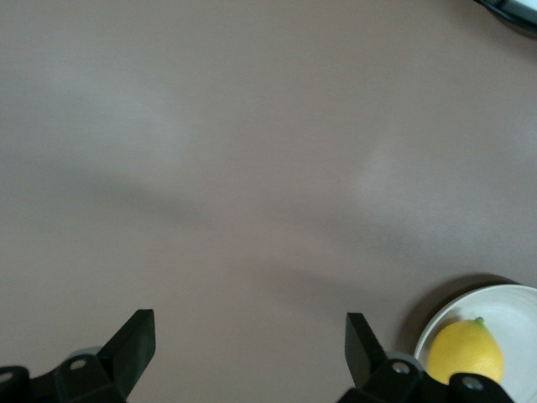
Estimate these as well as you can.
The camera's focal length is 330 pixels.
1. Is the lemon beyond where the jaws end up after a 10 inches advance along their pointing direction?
Nope.
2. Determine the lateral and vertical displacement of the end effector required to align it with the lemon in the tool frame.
Right by 8.0 inches, down by 3.7 inches.
